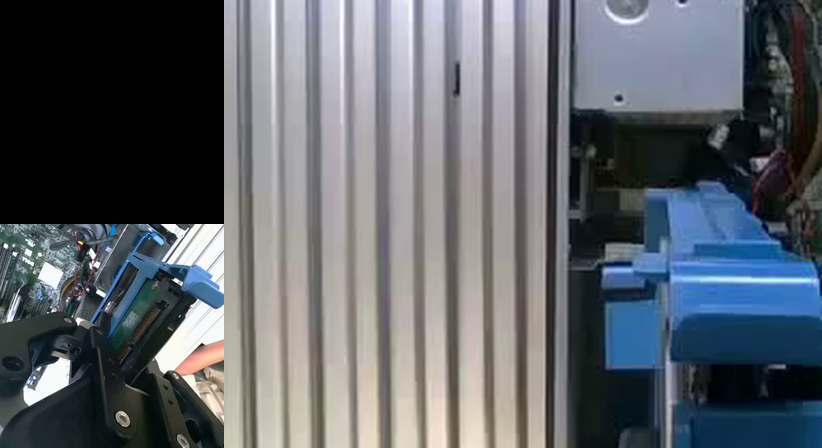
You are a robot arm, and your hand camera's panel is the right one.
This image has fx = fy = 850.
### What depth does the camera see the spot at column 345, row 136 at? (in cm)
I'd estimate 49cm.

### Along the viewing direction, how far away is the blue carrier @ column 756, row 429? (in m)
I'd say 0.10m.

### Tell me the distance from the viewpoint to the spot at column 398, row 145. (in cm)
Approximately 48cm.

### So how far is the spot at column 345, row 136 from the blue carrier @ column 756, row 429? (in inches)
It comes to 16in.

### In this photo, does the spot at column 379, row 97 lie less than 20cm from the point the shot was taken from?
no

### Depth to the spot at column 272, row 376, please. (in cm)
I'd say 49cm.

